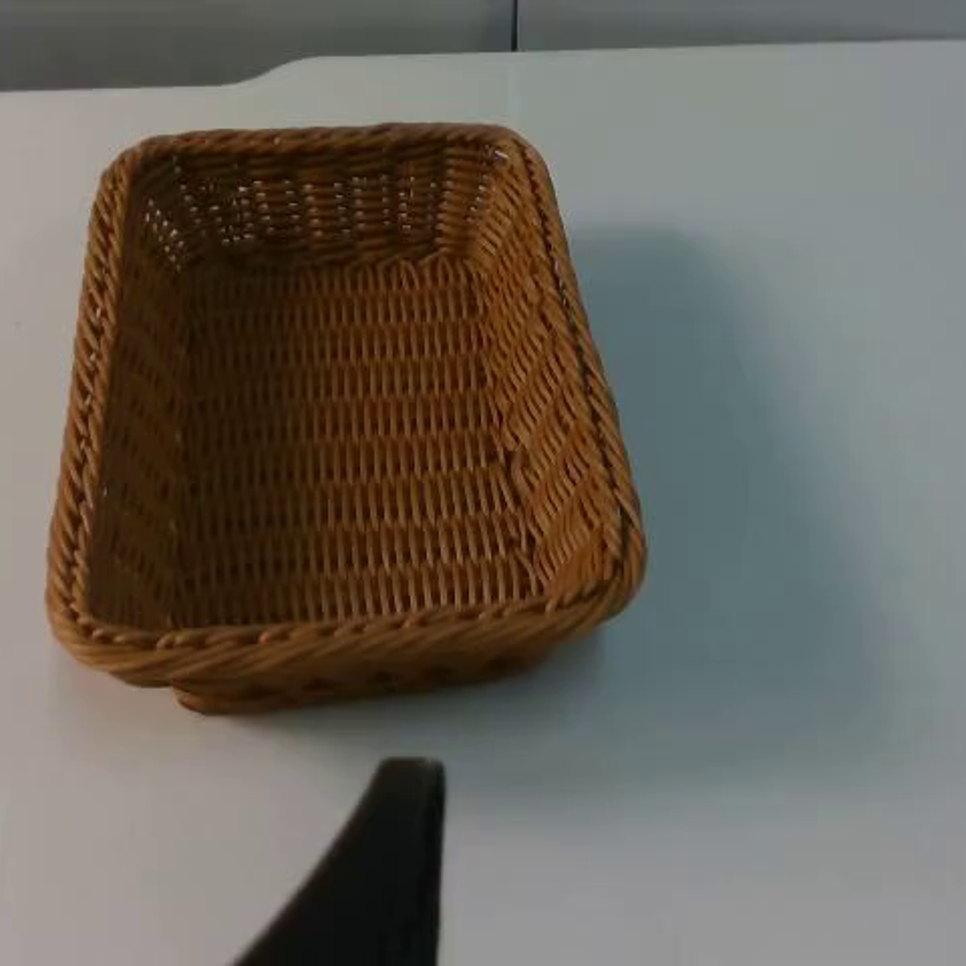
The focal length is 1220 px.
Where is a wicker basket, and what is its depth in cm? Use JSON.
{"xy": [345, 415], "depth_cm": 53.3}
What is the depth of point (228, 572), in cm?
47.7
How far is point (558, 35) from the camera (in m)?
0.790
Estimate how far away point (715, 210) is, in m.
0.642
